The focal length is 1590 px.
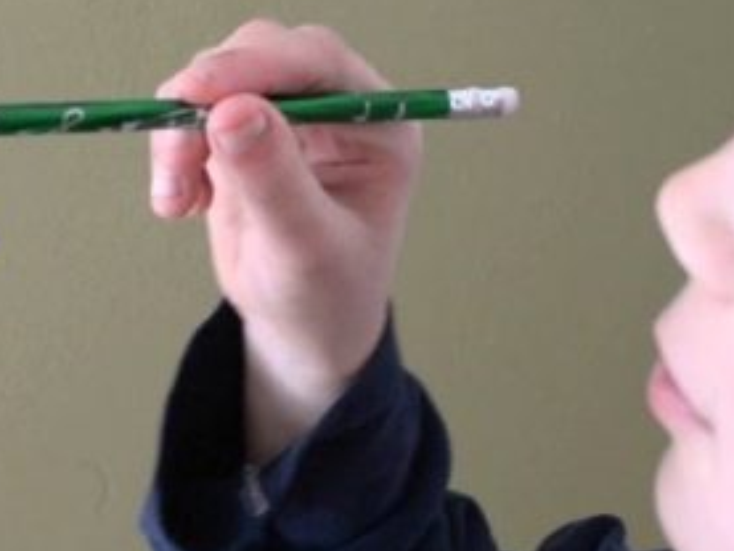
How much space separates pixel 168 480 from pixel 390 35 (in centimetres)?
39

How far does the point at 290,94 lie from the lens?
521 mm

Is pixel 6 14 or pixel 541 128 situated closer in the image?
pixel 6 14

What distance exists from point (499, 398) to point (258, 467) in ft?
1.47

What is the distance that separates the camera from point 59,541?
876mm

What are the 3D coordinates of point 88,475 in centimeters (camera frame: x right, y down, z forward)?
(-15, 11, 87)

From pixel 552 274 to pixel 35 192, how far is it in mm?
327

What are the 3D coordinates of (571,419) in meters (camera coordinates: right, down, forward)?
(0.12, 0.09, 1.02)

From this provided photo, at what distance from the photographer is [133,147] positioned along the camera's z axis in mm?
830

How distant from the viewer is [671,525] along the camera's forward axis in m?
0.46

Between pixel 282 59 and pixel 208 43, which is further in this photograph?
pixel 208 43

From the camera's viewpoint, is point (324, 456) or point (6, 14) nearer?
point (324, 456)

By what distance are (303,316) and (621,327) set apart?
0.50 meters

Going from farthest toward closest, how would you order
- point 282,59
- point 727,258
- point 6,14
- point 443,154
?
point 443,154 > point 6,14 > point 282,59 > point 727,258

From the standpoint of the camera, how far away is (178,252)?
33.6 inches

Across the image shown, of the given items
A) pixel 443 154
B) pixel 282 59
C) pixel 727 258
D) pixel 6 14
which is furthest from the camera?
pixel 443 154

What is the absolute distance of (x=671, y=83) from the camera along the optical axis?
3.21 ft

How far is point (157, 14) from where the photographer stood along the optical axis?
2.68 feet

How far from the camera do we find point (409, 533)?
1.85ft

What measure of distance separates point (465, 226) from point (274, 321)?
406 millimetres

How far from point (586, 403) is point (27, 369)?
1.19 feet

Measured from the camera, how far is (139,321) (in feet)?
2.81

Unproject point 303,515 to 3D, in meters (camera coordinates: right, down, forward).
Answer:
(-0.02, 0.08, 0.55)
